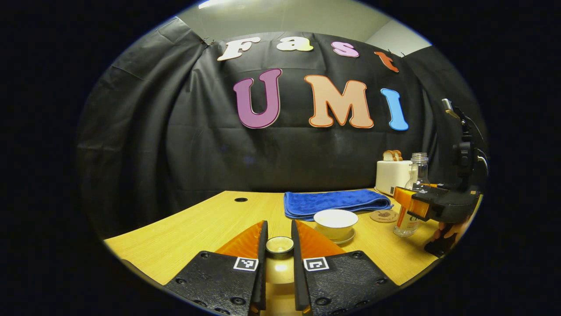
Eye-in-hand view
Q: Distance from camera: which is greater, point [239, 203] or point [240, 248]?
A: point [239, 203]
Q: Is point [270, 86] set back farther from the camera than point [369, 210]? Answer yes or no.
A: Yes.
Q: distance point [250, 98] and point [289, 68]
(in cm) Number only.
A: 28.2
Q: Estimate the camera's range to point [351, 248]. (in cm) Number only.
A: 17.8
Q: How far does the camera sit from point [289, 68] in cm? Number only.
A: 57.4
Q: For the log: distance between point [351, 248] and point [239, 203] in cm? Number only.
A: 40.9
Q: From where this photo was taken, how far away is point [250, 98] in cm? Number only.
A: 59.9
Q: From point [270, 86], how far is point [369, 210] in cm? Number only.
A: 63.8
